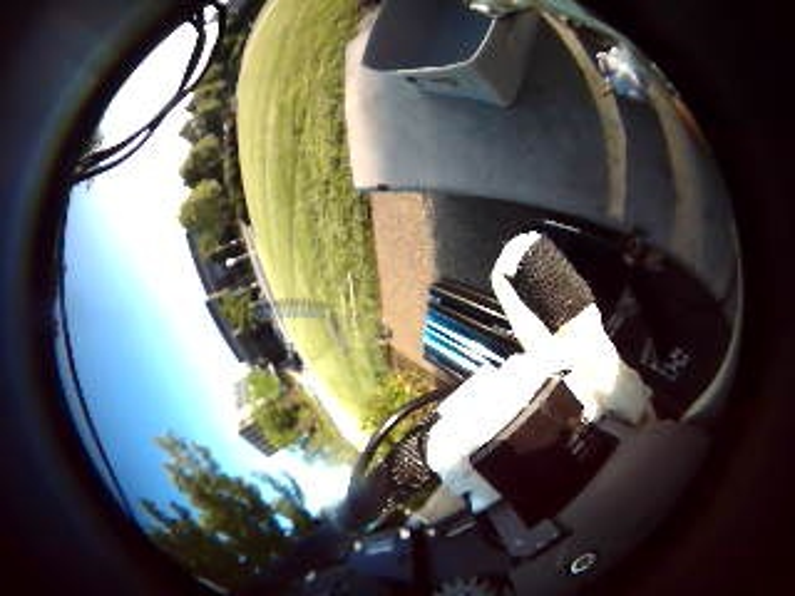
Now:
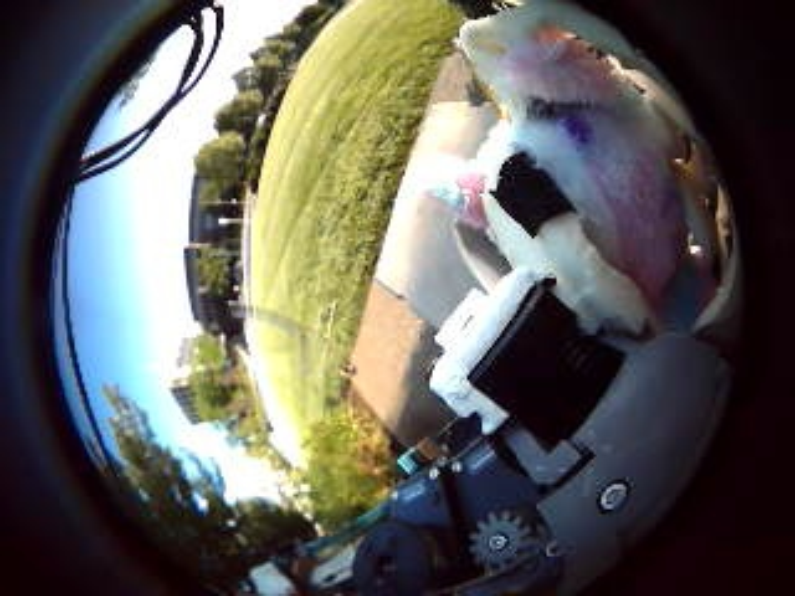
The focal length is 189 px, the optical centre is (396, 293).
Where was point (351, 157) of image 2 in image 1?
[316, 138]
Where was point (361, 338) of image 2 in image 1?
[385, 297]
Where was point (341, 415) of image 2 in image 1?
[391, 383]
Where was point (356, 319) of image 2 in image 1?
[374, 279]
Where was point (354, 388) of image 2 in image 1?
[396, 352]
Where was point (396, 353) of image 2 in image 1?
[419, 292]
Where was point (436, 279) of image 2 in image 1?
[396, 144]
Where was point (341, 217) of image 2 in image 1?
[327, 192]
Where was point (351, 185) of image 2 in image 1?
[324, 159]
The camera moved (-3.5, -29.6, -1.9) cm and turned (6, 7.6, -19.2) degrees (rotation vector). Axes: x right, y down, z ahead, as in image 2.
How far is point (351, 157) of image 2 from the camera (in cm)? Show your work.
Same point in image 1: (316, 138)
Lens distortion: too large to triangulate
Estimated depth ≈ 156.1 cm
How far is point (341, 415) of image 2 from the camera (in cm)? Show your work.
Same point in image 1: (391, 383)
Lens distortion: too large to triangulate
Estimated depth ≈ 184.9 cm
